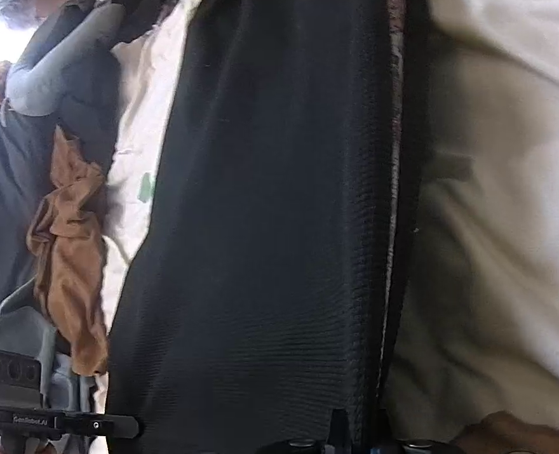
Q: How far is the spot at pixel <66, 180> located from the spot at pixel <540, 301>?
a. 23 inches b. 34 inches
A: b
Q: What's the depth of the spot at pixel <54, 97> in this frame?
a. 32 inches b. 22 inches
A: a
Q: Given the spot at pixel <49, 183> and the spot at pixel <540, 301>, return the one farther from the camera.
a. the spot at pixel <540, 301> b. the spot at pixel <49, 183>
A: b
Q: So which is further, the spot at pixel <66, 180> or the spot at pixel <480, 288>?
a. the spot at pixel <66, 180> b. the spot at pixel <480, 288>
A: a
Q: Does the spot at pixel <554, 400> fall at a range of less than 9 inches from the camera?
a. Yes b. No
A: a
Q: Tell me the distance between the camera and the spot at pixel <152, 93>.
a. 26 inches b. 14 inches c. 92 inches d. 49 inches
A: a
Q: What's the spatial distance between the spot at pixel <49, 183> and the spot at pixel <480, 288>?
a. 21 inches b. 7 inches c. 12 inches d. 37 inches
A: d
